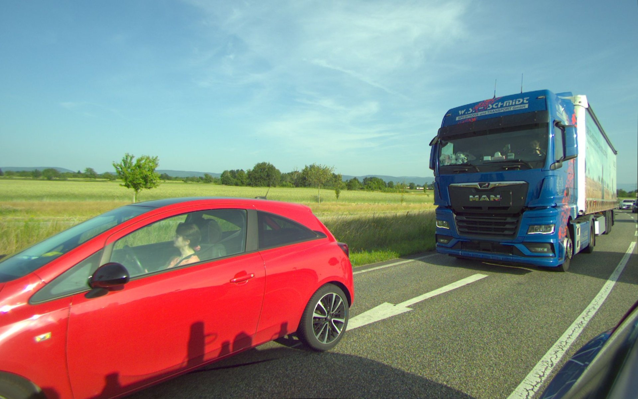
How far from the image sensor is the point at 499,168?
6.72 metres

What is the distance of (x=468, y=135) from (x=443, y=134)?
4.77 feet

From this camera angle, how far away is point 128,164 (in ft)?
81.3

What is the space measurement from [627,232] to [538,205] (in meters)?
12.7

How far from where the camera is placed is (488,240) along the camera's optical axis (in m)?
6.88

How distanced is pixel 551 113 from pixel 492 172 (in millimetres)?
1458

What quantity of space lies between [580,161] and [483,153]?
209cm

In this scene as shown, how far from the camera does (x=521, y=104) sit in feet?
22.5

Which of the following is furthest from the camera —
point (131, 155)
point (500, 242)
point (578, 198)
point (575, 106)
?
point (131, 155)

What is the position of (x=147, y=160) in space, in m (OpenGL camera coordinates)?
(-12.43, 2.54, -24.49)

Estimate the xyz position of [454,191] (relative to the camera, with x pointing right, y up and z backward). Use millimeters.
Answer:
(3131, 100, -7410)

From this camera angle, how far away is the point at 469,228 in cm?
716

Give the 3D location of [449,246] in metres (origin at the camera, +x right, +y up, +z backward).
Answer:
(3.06, -1.11, -7.53)

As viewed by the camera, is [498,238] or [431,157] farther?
[431,157]

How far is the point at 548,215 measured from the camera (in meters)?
6.21

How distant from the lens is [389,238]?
38.6 feet

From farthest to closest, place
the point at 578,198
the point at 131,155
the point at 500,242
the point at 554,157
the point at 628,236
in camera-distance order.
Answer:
the point at 131,155 → the point at 628,236 → the point at 578,198 → the point at 500,242 → the point at 554,157

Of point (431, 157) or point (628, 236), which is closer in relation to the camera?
point (431, 157)

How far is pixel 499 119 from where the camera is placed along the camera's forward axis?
6960mm

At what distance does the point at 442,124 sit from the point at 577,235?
3.86 meters

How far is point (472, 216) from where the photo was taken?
723 centimetres

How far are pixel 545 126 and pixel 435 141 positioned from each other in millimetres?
2255

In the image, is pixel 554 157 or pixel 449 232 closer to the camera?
pixel 554 157
